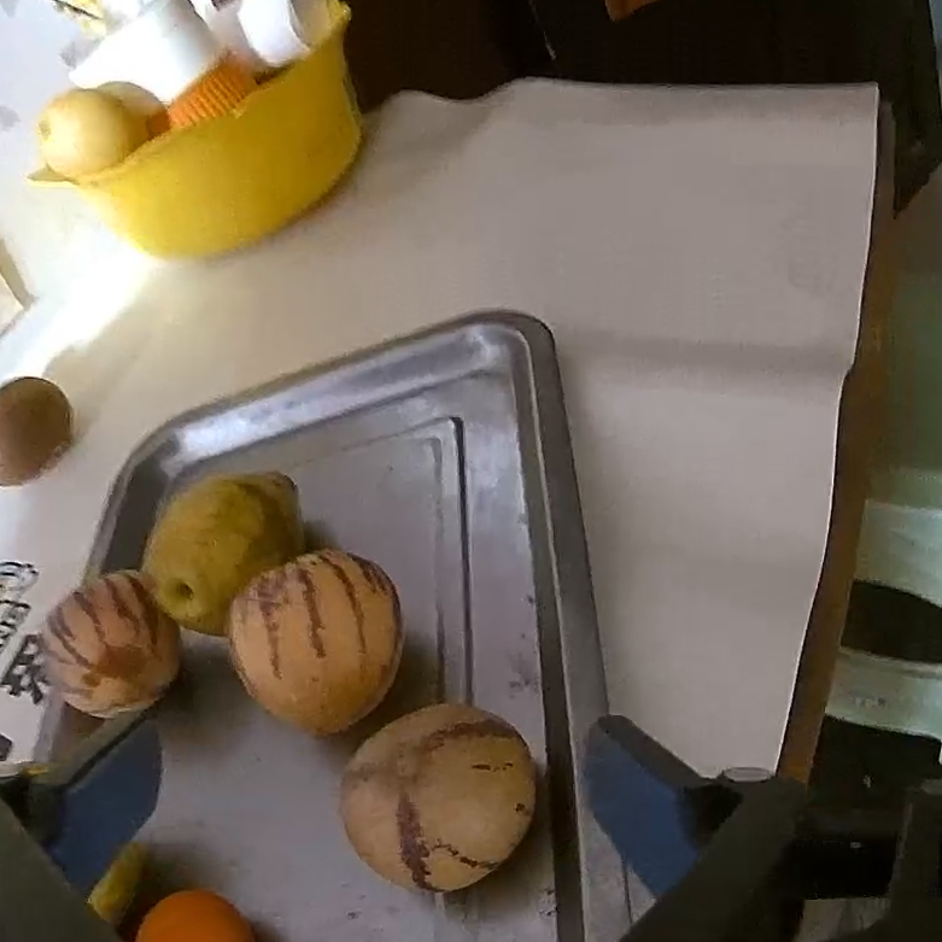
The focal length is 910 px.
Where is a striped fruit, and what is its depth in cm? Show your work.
Pixel: (317, 629)
Endpoints: (288, 563), (354, 724)
Size in the image = sqrt((354 - 288)^2 + (724 - 563)^2) = 174 px
Real size ≈ 5.1 cm
Distance from the camera = focal length * real size / size in the image = 910 * 5.1 / 174 = 26.7 cm
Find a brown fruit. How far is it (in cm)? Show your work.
Pixel: (438, 791)
Endpoints: (347, 836), (532, 762)
Size in the image = sqrt((532 - 347)^2 + (836 - 762)^2) = 199 px
Real size ≈ 5.0 cm
Distance from the camera = focal length * real size / size in the image = 910 * 5.0 / 199 = 22.9 cm
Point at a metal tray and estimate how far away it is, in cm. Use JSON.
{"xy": [425, 454], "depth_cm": 34.8}
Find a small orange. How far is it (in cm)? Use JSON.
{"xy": [191, 932], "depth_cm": 22.7}
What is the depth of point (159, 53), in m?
0.446
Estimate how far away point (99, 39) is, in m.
0.448
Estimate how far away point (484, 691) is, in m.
0.270
